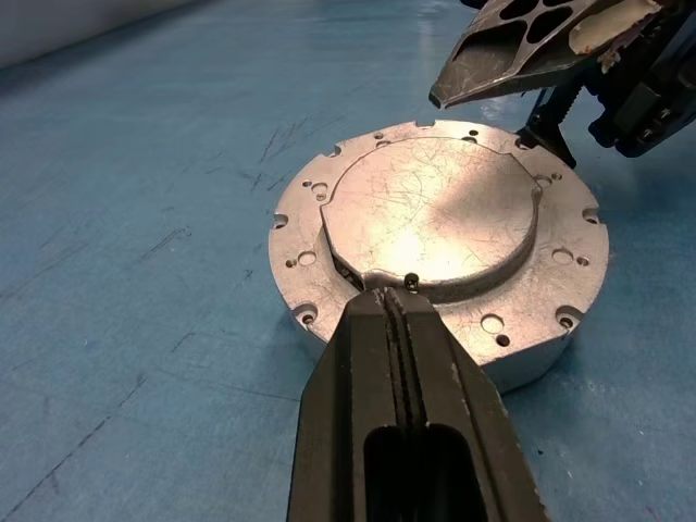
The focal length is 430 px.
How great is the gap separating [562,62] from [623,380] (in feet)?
0.293

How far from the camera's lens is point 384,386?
0.065 m

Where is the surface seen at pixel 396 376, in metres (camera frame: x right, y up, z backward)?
(0.008, -0.018, -0.070)

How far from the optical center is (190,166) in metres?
0.244

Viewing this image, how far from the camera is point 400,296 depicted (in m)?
0.099

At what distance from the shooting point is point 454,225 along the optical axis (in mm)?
116

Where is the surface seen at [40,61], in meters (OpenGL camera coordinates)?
(-0.346, 0.230, -0.471)

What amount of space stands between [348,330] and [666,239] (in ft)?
0.482

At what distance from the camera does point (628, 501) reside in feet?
0.330

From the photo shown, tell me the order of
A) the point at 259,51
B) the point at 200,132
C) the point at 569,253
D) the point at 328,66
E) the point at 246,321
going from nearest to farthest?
the point at 569,253, the point at 246,321, the point at 200,132, the point at 328,66, the point at 259,51

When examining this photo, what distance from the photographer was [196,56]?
0.414 meters

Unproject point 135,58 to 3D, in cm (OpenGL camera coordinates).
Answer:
(-22.2, 21.6, -43.6)

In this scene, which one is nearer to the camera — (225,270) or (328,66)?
(225,270)

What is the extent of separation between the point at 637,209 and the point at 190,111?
0.283m

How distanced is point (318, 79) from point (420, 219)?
0.810 feet

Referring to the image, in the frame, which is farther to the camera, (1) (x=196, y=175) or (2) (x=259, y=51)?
(2) (x=259, y=51)

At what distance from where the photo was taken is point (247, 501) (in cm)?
10.9

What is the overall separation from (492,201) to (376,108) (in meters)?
0.177

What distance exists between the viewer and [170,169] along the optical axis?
245mm

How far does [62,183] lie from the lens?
249 millimetres

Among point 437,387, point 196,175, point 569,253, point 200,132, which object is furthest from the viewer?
point 200,132

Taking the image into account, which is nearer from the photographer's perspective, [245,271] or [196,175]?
[245,271]

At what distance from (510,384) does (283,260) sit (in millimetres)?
73
